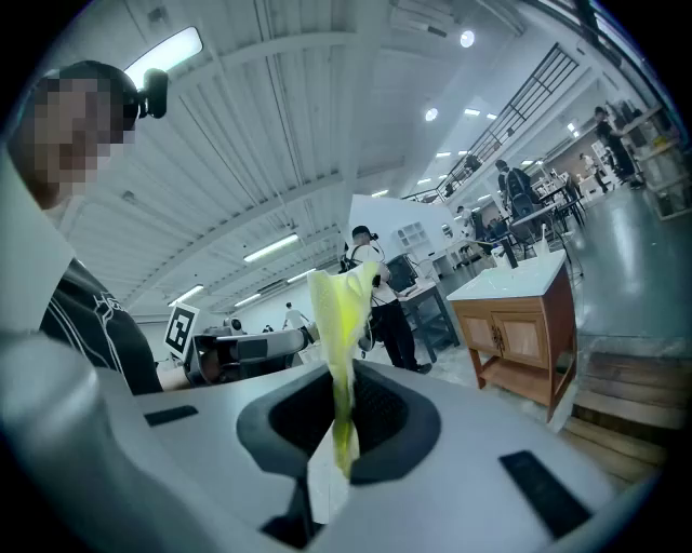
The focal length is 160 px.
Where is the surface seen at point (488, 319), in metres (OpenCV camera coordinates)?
(0.743, 0.200, 0.674)

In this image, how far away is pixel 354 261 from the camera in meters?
1.51

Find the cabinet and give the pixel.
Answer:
[518, 324]

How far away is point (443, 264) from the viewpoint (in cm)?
419.5

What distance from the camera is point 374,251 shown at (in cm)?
150.6

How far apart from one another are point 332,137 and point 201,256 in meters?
3.01

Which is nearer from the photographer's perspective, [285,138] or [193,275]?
[285,138]

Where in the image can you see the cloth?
(341, 324)

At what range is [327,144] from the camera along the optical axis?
1.77 meters

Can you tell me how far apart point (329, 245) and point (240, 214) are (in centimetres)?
263.9

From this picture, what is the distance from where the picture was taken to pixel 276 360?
0.593 feet

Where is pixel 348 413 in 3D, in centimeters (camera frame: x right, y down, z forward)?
(0.3, 8.5, 8.8)

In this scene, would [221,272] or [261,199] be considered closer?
[261,199]

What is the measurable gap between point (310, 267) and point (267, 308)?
170.2 centimetres

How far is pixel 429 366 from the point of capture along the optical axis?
1.45m

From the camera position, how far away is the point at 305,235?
392.9cm

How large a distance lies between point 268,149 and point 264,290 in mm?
3668

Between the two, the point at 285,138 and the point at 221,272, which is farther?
the point at 221,272

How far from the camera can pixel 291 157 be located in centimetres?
174.6
